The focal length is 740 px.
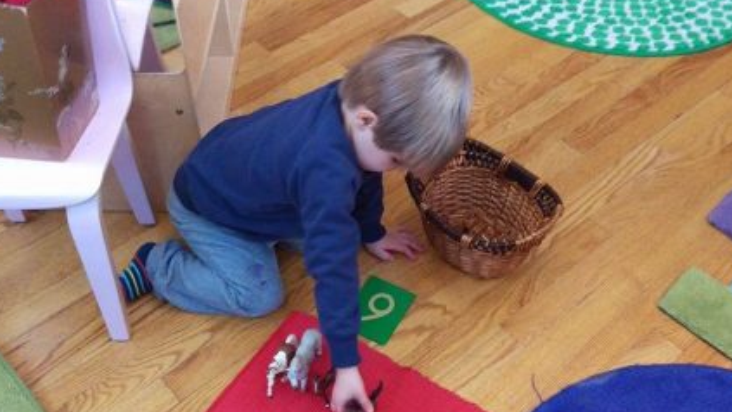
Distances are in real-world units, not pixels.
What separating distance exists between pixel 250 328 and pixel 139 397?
0.21 m

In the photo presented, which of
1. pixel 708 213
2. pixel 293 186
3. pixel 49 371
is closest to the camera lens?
pixel 293 186

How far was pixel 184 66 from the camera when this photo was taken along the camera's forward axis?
46.3 inches

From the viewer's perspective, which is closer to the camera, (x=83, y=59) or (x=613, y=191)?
(x=83, y=59)

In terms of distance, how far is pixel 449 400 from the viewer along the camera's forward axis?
1.14 m

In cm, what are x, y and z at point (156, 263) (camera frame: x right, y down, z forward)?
(-35, 10, 123)

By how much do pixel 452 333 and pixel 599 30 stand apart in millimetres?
955

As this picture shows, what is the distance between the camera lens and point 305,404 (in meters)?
1.12

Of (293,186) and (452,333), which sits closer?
(293,186)

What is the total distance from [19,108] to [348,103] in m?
0.41

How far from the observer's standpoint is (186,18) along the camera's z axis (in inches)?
55.2

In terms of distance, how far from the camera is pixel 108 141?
100 centimetres

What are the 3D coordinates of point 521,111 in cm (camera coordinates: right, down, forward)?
(33, -20, 162)

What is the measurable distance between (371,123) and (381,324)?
0.45 metres

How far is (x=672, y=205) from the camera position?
1.44 meters

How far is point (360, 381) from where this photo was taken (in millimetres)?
1015

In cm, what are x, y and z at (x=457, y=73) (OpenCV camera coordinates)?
(11, -16, 89)

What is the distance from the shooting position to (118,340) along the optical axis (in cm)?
119

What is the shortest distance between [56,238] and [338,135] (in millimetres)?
688

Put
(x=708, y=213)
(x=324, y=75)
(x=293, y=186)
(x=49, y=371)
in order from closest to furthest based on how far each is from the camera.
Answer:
1. (x=293, y=186)
2. (x=49, y=371)
3. (x=708, y=213)
4. (x=324, y=75)

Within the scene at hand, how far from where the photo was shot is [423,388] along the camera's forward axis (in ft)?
3.77

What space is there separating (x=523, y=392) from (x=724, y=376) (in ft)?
1.05

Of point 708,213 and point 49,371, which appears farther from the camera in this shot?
point 708,213
